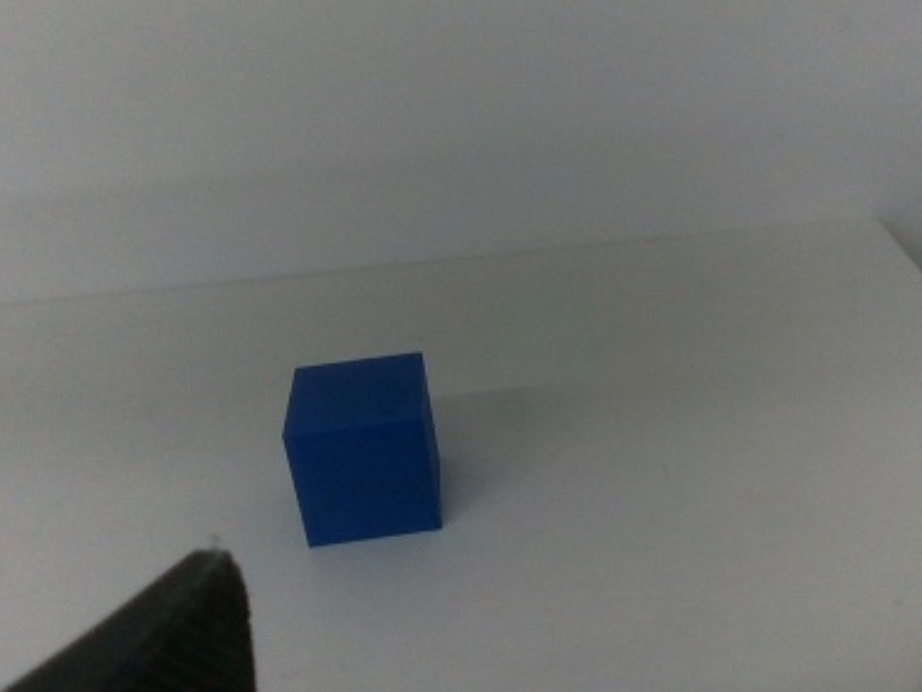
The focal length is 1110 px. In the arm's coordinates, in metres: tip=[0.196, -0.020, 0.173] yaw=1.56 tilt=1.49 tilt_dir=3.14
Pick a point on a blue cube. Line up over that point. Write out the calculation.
Blue cube: pixel (362, 451)
Where the gripper would land: below the picture
Gap right in the picture ≈ -0.078 m
Gap up in the picture ≈ 0.248 m
Picture right, in the arm's axes = (cos(yaw), sin(yaw)) = (cos(1.56), sin(1.56)) = (0.011, 1.000)
Picture up, in the arm's axes = (-sin(yaw), cos(yaw)) = (-1.000, 0.011)
Move = gap right × picture right + gap up × picture up = -0.078 × (0.011, 1.000) + 0.248 × (-1.000, 0.011) = (-0.249, -0.075) m
Target = tip + move = (0.196, -0.020) + (-0.249, -0.075) = (-0.053, -0.095) m
Distance to move = √((-0.249)² + (-0.075)²) = 0.260 m
Lined up already (within 0.02 m)? 0.260 ≥ 0.02, so no
